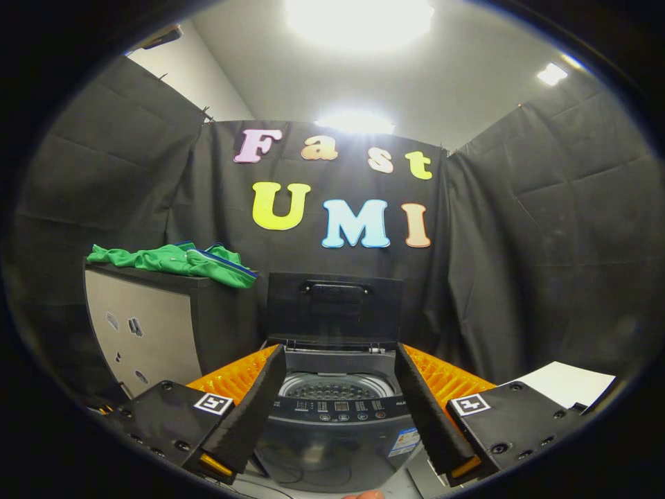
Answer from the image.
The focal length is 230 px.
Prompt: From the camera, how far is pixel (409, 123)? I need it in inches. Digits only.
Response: 88.0

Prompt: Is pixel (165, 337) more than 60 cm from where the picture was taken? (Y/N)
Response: N.

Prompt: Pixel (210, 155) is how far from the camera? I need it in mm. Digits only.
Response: 1126

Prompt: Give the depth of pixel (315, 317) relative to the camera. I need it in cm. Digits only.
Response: 55.0

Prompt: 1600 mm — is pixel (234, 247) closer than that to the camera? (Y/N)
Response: Y.

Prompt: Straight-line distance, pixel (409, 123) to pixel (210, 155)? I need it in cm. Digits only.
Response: 226.5

